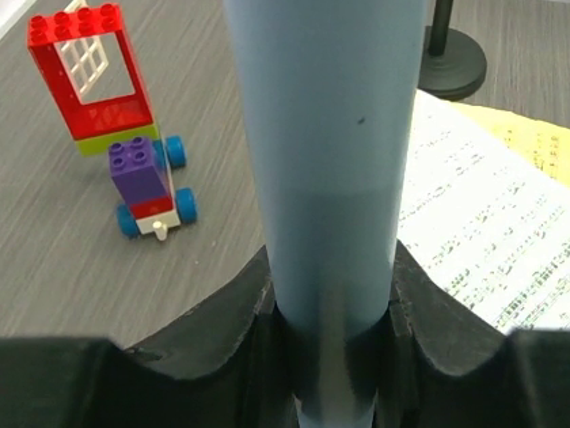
Question: Need depth of point [500, 25] from the camera.
a) 0.296 m
b) 0.638 m
Answer: b)

Question: Need depth of point [563, 381] from the camera.
Answer: 0.034 m.

Question: Need depth of point [468, 238] from the camera.
a) 4.593 m
b) 1.015 m
c) 2.159 m
d) 0.477 m
Answer: d)

Question: Need depth of point [84, 25] from the camera.
a) 0.195 m
b) 0.865 m
c) 0.092 m
d) 0.410 m
Answer: d)

Question: Need depth of point [486, 348] from the camera.
a) 0.323 m
b) 0.075 m
c) 0.036 m
d) 0.156 m
Answer: b)

Question: Need depth of point [498, 75] from the camera.
a) 2.532 m
b) 0.589 m
c) 1.221 m
Answer: b)

Question: Are the camera and point [15, 102] separated by more than 0.3 m?
a) No
b) Yes
Answer: b)

Question: How far do you reckon point [486, 348] is from point [15, 102]?
a) 0.351 m
b) 0.627 m
Answer: b)

